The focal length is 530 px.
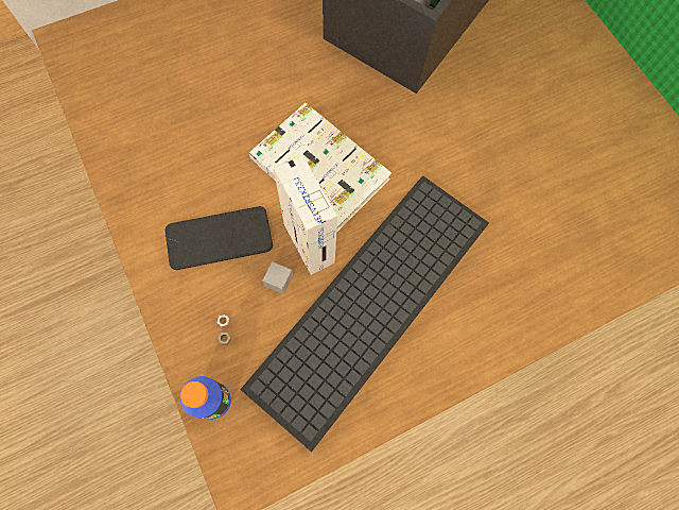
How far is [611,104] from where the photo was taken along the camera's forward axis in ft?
3.02

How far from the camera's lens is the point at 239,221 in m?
0.82

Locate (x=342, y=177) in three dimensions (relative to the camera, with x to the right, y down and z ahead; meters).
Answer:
(0.004, -0.122, 0.836)

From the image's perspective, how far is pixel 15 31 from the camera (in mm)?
1839

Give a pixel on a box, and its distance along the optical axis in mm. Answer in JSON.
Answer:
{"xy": [307, 214], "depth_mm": 635}

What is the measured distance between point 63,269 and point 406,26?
129.2 centimetres

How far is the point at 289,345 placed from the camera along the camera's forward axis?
2.463 ft

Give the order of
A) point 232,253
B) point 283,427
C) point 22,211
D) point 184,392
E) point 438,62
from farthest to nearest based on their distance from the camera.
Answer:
point 22,211, point 438,62, point 232,253, point 283,427, point 184,392

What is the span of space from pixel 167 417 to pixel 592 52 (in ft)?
4.41

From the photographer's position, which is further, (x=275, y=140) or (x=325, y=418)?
(x=275, y=140)

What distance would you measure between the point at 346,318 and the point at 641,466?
1180 millimetres

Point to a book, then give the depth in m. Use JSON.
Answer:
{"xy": [327, 159], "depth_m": 0.846}

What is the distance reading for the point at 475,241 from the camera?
82.9cm

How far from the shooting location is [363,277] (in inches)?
31.10

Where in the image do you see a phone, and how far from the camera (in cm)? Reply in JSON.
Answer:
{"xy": [218, 238], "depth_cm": 81.0}

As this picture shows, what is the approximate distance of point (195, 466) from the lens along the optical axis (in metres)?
1.42

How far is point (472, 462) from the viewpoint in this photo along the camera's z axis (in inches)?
56.90

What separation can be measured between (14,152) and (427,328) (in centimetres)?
158.0

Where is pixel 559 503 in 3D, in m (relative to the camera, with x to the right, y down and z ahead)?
(0.593, 0.668, 1.418)

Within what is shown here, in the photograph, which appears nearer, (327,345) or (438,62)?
(327,345)

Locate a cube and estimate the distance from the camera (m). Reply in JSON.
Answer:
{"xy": [277, 277], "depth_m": 0.767}
